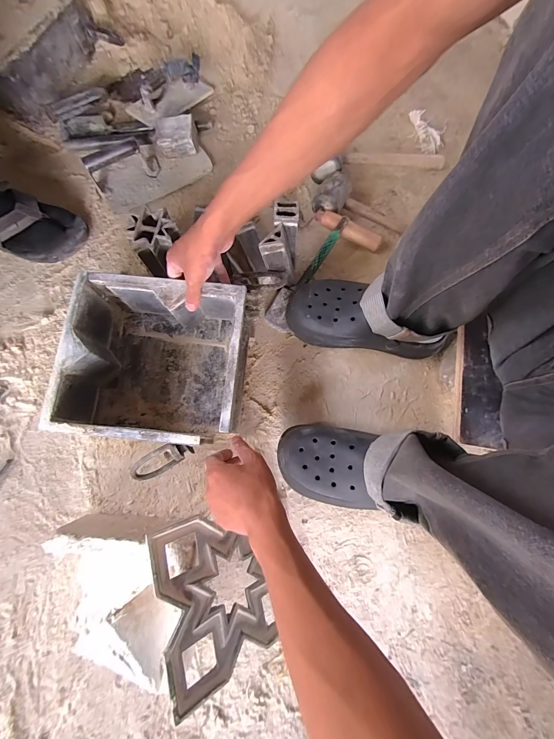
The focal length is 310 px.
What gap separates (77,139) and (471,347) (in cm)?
83.6

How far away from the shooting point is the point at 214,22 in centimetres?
71.8

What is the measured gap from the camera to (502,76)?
210 mm

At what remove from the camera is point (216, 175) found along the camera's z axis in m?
0.650

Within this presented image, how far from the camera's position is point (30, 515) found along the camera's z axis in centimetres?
50.9

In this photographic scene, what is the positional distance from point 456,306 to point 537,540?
10.43 inches

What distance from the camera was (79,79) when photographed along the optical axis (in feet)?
2.169

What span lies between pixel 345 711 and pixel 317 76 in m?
0.454

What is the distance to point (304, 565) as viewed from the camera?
26.9cm

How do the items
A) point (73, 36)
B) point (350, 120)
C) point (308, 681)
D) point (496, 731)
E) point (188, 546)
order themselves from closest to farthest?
point (308, 681) → point (350, 120) → point (188, 546) → point (496, 731) → point (73, 36)

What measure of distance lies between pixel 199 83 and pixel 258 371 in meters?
0.655

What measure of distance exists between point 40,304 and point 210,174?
1.384ft

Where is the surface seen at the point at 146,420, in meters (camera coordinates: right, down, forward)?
(-0.223, 0.087, 0.530)

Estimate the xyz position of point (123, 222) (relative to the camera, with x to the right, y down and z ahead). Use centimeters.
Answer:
(-30.3, -29.0, 61.4)

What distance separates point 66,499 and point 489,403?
692 mm

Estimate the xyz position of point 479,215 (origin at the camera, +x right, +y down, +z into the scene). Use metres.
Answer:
(0.165, -0.126, 0.253)

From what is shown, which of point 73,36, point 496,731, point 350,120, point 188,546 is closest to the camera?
point 350,120

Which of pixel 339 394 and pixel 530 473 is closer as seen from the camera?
pixel 530 473

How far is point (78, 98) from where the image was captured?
61.9cm

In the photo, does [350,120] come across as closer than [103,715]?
Yes

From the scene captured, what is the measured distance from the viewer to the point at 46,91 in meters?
0.622

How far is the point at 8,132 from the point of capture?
640 millimetres

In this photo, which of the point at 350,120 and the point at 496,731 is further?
the point at 496,731
